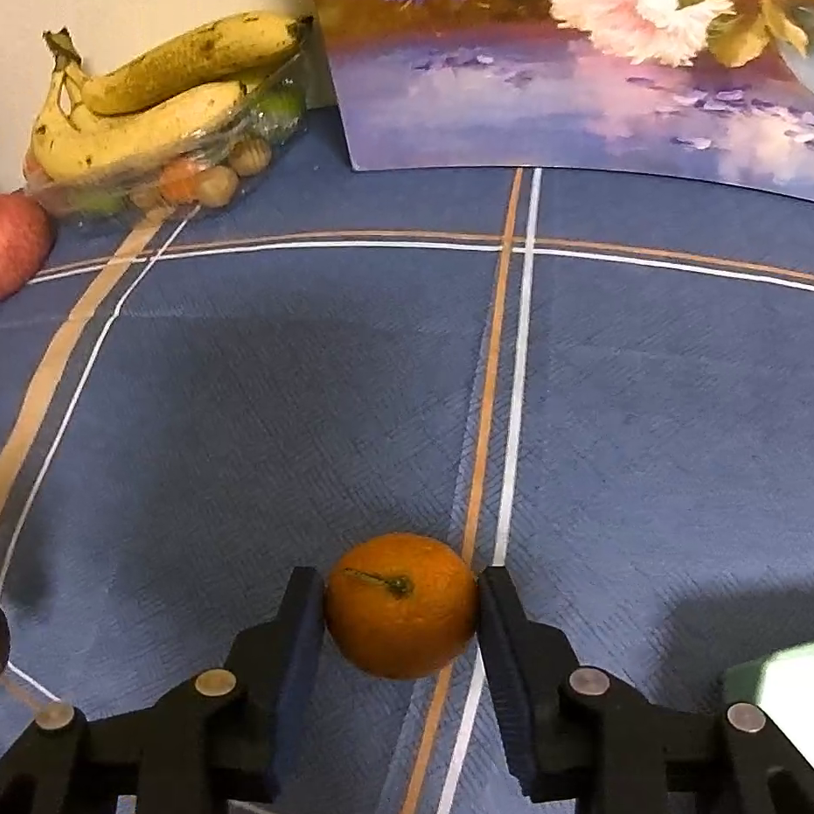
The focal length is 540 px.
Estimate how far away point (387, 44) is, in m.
0.207
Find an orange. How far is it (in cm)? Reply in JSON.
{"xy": [399, 599], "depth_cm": 10.6}
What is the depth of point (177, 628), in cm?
16.2
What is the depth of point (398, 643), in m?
0.104
